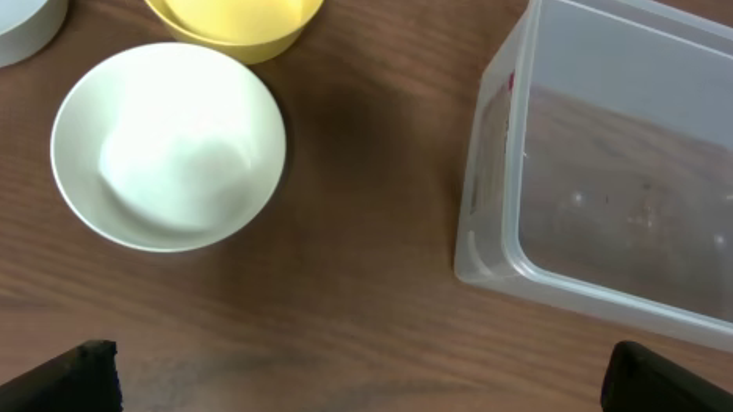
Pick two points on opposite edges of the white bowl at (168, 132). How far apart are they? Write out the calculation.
Real size ≈ 12.0 cm
Opposite edges: (52, 147), (284, 147)
Apparent size = 284 - 52 = 232 px
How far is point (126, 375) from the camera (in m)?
0.276
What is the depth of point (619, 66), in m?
0.348
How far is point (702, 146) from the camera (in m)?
0.406
